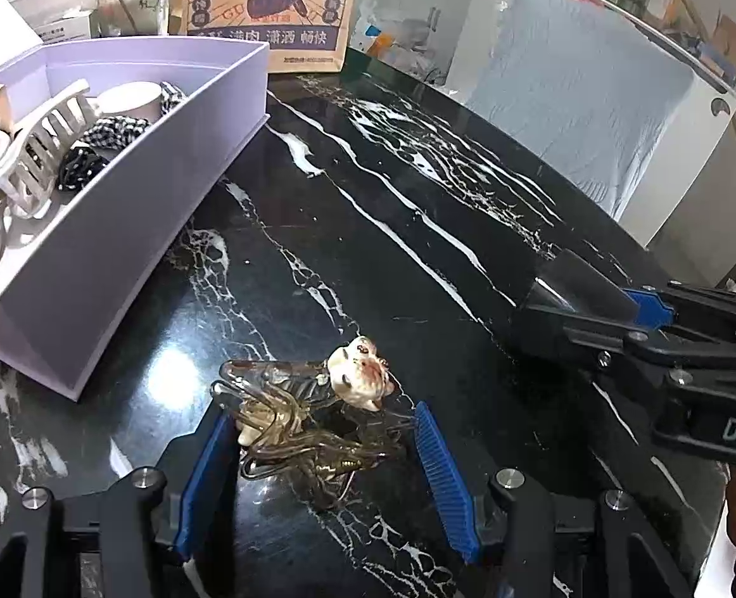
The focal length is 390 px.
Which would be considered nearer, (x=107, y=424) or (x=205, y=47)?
(x=107, y=424)

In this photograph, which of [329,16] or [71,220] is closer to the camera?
[71,220]

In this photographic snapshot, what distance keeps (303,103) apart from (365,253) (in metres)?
0.164

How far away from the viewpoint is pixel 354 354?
0.103m

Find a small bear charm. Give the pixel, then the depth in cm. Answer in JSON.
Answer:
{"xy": [362, 372], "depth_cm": 9.9}

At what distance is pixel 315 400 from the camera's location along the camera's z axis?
0.308 feet

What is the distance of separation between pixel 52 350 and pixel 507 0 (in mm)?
1760

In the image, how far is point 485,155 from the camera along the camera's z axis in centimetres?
28.1

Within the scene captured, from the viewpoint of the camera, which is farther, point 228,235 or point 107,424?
point 228,235

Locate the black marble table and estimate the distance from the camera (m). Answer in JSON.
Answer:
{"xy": [388, 227], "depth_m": 0.198}

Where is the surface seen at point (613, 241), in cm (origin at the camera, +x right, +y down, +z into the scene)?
(19.3, -4.4, 25.7)

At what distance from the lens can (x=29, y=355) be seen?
0.089 metres

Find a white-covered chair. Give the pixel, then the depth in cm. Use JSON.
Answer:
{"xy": [578, 125], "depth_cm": 65.5}

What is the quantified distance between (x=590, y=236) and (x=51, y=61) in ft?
1.491

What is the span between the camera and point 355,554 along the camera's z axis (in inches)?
4.07

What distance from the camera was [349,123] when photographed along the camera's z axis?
262 millimetres

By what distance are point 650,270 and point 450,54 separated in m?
2.013

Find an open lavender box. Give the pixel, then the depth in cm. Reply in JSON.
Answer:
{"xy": [103, 278], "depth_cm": 11.3}

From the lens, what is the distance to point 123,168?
4.25 inches

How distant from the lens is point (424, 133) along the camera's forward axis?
27.9 cm

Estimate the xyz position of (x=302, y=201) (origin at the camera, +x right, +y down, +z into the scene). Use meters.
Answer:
(-0.034, -0.051, 0.197)
